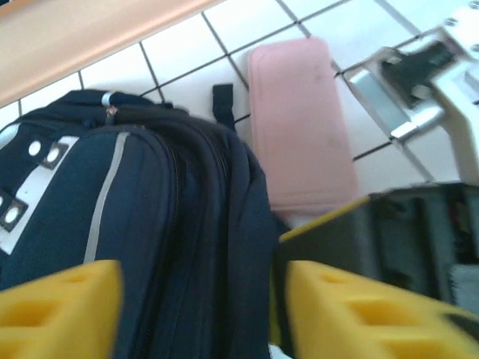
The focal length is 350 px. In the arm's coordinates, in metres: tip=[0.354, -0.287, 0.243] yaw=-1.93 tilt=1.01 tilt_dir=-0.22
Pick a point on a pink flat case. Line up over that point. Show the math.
Pink flat case: pixel (300, 128)
Spot straight below the gripper: (261, 330)
Gap right in the picture ≈ 0.056 m
Gap up in the picture ≈ 0.175 m
Picture right, in the arm's axes = (cos(yaw), sin(yaw)) = (cos(-1.93), sin(-1.93)) = (-0.352, -0.936)
Picture up, in the arm's axes = (-sin(yaw), cos(yaw)) = (0.936, -0.352)
Move = gap right · picture right + gap up · picture up = 0.056 · (-0.352, -0.936) + 0.175 · (0.936, -0.352) = (0.144, -0.114) m
New position = tip + move = (0.354, -0.287) + (0.144, -0.114) = (0.498, -0.401) m
Distance to move = √(0.144² + (-0.114)²) = 0.184 m
Lined up before moving (within 0.02 m)? 0.184 ≥ 0.02, so no
